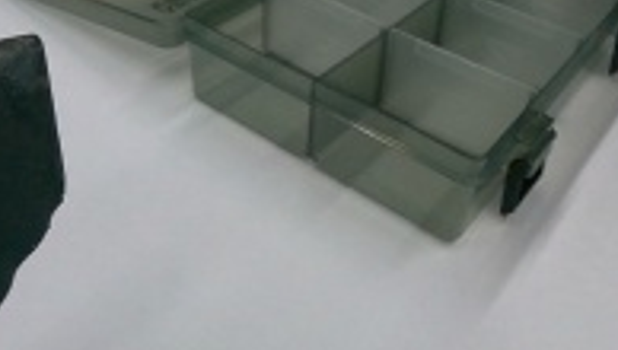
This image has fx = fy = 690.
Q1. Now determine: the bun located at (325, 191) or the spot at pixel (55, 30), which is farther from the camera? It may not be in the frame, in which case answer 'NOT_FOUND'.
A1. NOT_FOUND

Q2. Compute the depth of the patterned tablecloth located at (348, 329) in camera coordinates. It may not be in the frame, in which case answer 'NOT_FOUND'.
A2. NOT_FOUND

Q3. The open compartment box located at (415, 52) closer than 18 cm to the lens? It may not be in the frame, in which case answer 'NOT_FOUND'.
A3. No.

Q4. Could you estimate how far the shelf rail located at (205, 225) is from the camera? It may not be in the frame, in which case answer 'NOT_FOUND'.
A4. NOT_FOUND

